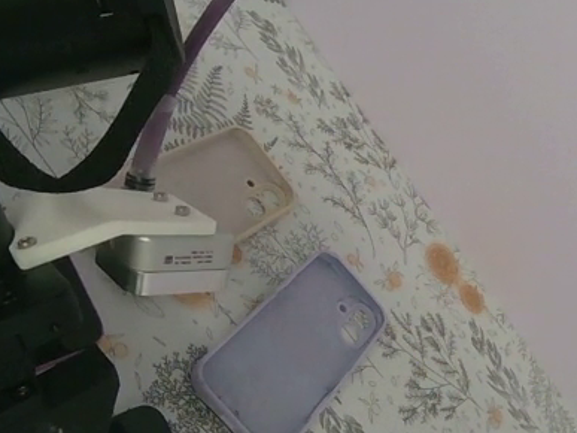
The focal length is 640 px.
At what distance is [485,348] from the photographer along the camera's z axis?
528 millimetres

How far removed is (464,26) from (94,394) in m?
0.413

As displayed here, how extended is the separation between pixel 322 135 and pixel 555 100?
0.631 ft

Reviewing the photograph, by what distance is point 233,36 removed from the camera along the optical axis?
1.801 feet

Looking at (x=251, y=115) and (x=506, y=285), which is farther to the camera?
(x=506, y=285)

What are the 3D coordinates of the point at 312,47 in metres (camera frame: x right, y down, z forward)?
(0.024, -0.157, 0.602)

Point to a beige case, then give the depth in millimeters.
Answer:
[227, 185], 466 millimeters

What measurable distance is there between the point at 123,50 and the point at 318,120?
14.92 inches

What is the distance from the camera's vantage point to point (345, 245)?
50.0 centimetres

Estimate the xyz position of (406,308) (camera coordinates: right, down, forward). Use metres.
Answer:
(0.095, 0.073, 0.502)

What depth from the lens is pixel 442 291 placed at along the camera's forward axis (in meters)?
0.534

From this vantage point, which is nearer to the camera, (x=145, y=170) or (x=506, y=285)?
(x=145, y=170)

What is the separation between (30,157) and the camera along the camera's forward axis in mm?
400

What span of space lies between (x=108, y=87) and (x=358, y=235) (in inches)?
8.35

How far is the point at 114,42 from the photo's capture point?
0.184 metres

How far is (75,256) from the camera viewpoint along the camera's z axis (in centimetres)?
38.5

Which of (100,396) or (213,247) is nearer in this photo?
(100,396)

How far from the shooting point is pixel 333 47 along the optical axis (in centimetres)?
59.6

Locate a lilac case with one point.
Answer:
[291, 353]
